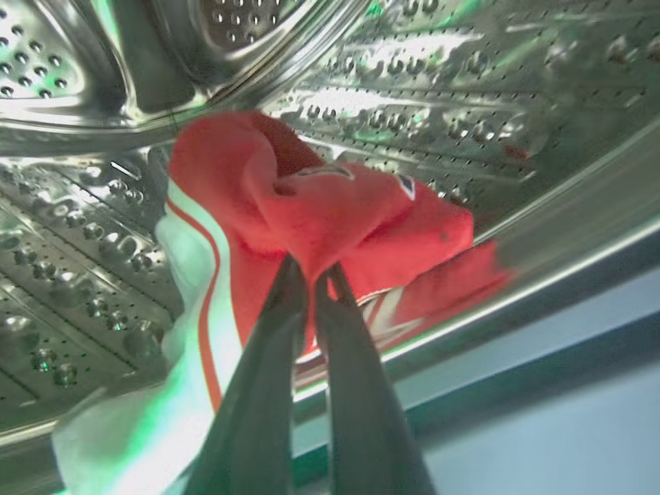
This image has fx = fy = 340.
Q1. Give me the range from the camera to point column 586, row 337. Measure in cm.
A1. 12.1 centimetres

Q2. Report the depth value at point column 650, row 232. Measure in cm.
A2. 11.0 centimetres

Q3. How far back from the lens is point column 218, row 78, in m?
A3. 0.331 metres

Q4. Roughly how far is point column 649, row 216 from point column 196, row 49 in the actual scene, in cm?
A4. 34.7 centimetres

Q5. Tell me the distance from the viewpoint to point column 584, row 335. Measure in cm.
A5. 12.2 centimetres

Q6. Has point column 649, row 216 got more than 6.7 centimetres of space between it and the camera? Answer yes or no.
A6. Yes

